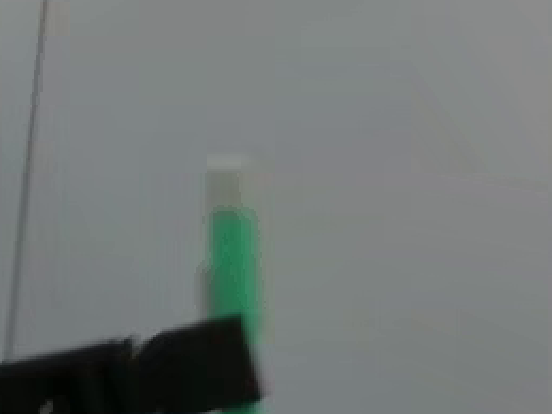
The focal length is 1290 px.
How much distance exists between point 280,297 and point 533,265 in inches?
5.12

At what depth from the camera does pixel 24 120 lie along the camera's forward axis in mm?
776

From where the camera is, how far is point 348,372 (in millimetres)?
623

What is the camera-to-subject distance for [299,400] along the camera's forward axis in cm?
62.7

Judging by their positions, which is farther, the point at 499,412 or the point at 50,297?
the point at 50,297

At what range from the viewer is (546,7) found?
66.7 cm

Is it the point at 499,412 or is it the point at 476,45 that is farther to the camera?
the point at 476,45

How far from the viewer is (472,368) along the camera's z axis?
1.969 feet

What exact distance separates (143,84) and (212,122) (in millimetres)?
57

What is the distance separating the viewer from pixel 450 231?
2.078 ft

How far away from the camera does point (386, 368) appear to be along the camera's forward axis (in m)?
0.616

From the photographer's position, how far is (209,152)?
2.338 feet

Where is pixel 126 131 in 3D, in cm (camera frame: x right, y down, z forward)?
(-8.5, -4.3, 74.2)

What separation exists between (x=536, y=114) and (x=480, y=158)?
0.114 ft

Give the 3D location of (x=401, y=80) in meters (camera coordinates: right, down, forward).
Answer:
(0.066, -0.067, 0.682)

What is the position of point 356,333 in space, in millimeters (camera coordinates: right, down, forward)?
(40, 62, 630)

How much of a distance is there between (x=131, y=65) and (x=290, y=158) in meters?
0.130

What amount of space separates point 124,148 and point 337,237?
0.150 meters

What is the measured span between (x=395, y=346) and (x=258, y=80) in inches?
7.18

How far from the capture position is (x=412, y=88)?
2.220 ft
